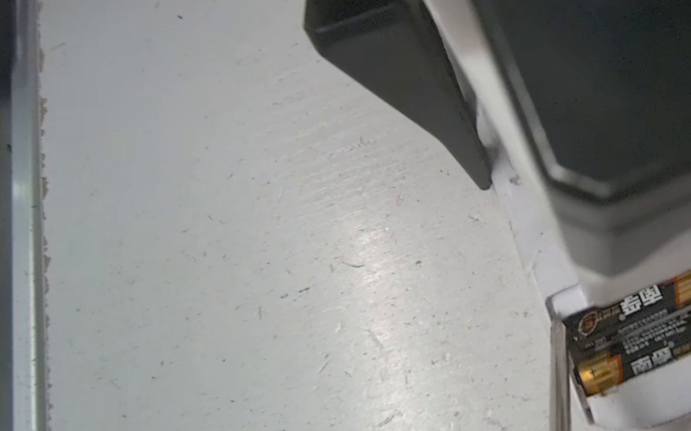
**Depth order question: does the spot at (300, 281) come after the spot at (110, 314) going away from the camera? Return a boolean.**
False

**How far is it from the spot at (110, 314) over to the spot at (689, 387)? Use a full sentence.**
A string stretched from the spot at (110, 314) to the spot at (689, 387) would measure 20.2 cm.

**How much distance separates the camera from the spot at (148, 109)? Use a full sentence.**
The camera sees the spot at (148, 109) at a depth of 25.4 cm.

